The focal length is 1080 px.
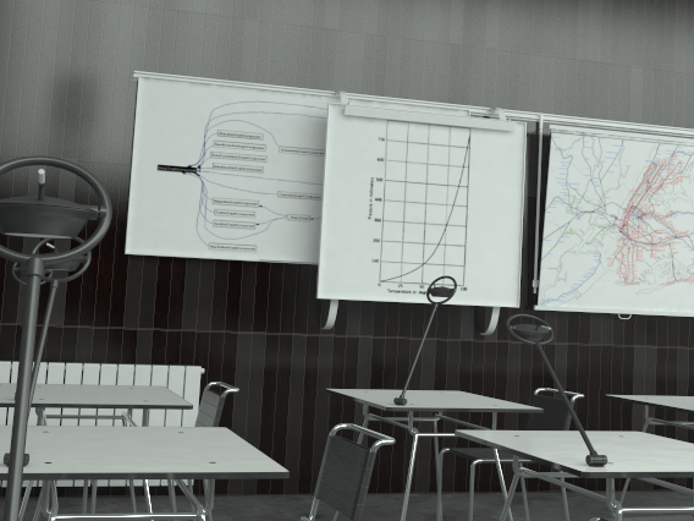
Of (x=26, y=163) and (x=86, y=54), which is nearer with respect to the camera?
(x=26, y=163)

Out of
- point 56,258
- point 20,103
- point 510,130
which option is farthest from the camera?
point 510,130

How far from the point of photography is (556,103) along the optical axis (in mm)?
6569

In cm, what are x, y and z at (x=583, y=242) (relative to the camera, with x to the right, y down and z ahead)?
(142, -11, 645)

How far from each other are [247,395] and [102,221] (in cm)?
484

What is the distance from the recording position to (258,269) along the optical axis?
19.7 feet

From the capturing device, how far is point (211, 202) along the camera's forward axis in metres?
5.92

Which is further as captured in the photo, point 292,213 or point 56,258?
point 292,213

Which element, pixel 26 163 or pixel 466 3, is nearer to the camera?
pixel 26 163

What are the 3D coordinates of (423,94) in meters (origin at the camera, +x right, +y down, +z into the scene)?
(0.45, -0.97, 6.34)

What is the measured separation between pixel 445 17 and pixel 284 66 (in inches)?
41.3

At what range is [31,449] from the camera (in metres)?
2.77

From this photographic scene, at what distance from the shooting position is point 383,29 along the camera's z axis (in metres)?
6.29

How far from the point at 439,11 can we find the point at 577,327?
2072 millimetres

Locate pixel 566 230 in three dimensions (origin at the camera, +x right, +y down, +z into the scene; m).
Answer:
(1.31, -0.18, 6.42)

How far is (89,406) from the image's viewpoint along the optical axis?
398 centimetres

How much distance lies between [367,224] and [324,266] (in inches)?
13.2

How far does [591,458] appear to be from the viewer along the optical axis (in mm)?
2846

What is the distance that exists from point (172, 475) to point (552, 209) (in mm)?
4293

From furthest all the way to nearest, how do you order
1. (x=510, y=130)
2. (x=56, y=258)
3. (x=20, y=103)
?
(x=510, y=130) > (x=20, y=103) > (x=56, y=258)

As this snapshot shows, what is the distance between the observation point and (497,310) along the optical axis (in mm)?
6218

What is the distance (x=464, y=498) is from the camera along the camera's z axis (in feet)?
20.2

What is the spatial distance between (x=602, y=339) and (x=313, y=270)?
1.86 meters
